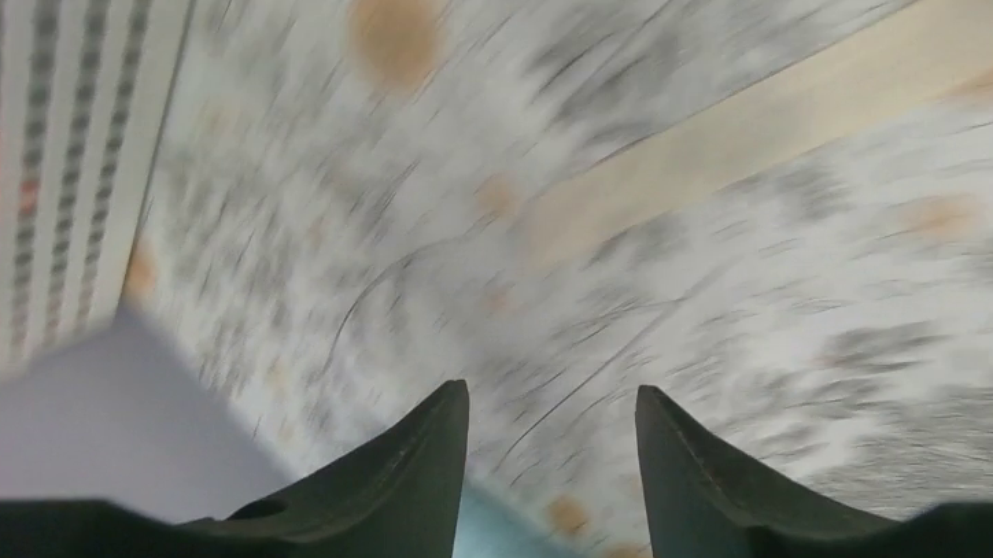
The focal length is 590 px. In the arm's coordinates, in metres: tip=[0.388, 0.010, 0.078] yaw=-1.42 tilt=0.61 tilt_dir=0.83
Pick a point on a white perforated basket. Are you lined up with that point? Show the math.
White perforated basket: at (78, 39)
Spot straight below the gripper: (638, 297)
Offset right in the picture ≈ -0.196 m
Offset up in the picture ≈ 0.084 m
Picture right, in the arm's axes = (cos(yaw), sin(yaw)) = (cos(-1.42), sin(-1.42)) = (0.150, -0.989)
Picture up, in the arm's axes = (-sin(yaw), cos(yaw)) = (0.989, 0.150)
Move = offset right × picture right + offset up × picture up = -0.196 × (0.150, -0.989) + 0.084 × (0.989, 0.150) = (0.054, 0.206) m
New position = tip + move = (0.388, 0.010) + (0.054, 0.206) = (0.442, 0.216) m
Distance to move = √(0.054² + 0.206²) = 0.213 m
Lined up (within 0.02 m)? 0.213 ≥ 0.02, so no
